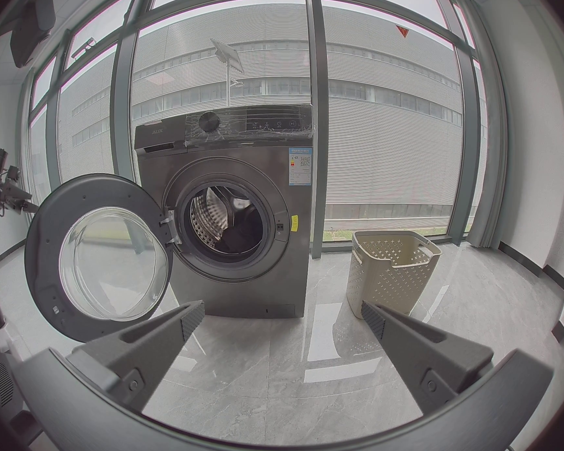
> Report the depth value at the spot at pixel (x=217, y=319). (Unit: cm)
Roughly 71.6 centimeters.
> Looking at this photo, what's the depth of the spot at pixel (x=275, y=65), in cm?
Roughly 83.4 centimeters.
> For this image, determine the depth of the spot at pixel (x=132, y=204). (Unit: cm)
Roughly 39.1 centimeters.
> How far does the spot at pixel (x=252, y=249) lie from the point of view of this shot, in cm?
Roughly 65.0 centimeters.
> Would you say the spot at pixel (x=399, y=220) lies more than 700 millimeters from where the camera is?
Yes.
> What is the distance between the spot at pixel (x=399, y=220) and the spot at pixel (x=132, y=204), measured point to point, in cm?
Roughly 166.4 centimeters.
